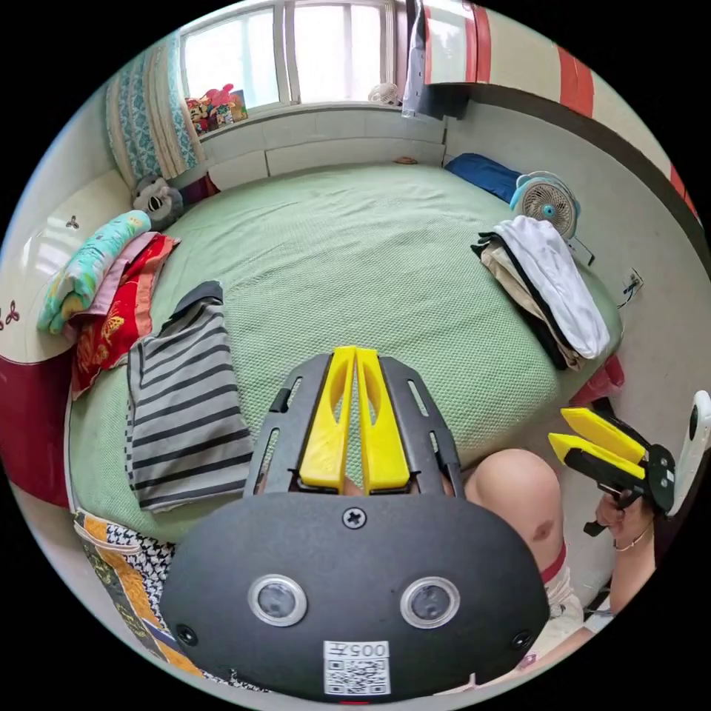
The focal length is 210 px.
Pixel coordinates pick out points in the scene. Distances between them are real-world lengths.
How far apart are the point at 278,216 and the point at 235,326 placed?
0.581 m

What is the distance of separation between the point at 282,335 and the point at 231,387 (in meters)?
0.149

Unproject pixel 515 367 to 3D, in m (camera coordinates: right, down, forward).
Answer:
(0.346, 0.017, 0.379)

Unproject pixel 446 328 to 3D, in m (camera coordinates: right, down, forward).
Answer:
(0.195, -0.068, 0.428)

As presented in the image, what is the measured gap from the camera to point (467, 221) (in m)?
0.664

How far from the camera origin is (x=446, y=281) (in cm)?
49.1

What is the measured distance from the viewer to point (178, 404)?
28.8 cm

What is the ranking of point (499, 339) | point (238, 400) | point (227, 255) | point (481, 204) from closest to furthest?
point (238, 400), point (499, 339), point (227, 255), point (481, 204)

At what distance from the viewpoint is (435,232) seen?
602 millimetres

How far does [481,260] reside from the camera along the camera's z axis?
528mm

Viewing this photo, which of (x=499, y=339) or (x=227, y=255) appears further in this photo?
(x=227, y=255)

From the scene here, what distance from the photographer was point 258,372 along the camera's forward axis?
37.5cm

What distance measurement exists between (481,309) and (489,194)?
3.935 ft

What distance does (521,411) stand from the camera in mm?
350

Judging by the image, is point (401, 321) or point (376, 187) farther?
point (376, 187)

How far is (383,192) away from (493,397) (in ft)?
3.338

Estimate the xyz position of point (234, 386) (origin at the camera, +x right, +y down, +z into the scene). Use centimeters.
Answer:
(-21.6, 4.7, 32.6)

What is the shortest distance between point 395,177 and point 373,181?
0.584 feet

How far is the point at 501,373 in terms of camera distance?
1.229 feet

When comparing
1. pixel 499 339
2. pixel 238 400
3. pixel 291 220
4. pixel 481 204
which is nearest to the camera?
pixel 238 400

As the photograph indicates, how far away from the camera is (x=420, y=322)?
0.434m

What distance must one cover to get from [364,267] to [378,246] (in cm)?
11.0

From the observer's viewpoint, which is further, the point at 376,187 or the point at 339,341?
the point at 376,187
